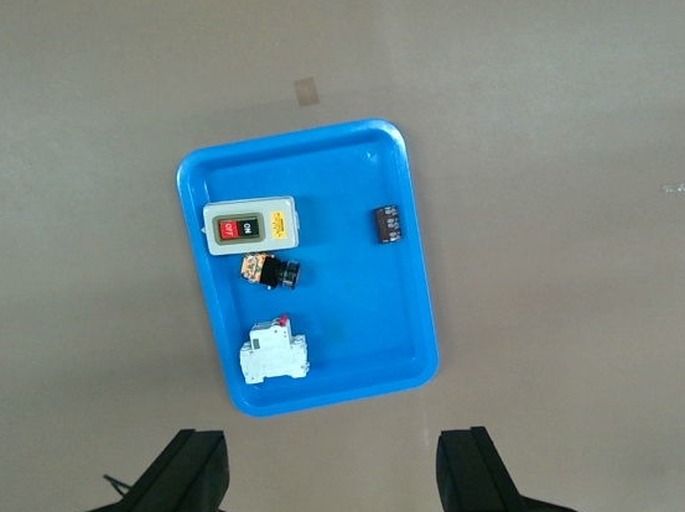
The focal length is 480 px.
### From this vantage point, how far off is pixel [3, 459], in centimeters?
approximately 63.2 cm

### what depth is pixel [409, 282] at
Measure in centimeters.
approximately 59.6 cm

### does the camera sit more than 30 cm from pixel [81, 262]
yes

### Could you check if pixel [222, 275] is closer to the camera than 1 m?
yes

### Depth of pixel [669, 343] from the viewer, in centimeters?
approximately 63.1 cm

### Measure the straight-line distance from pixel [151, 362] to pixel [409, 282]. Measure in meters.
approximately 0.344 m

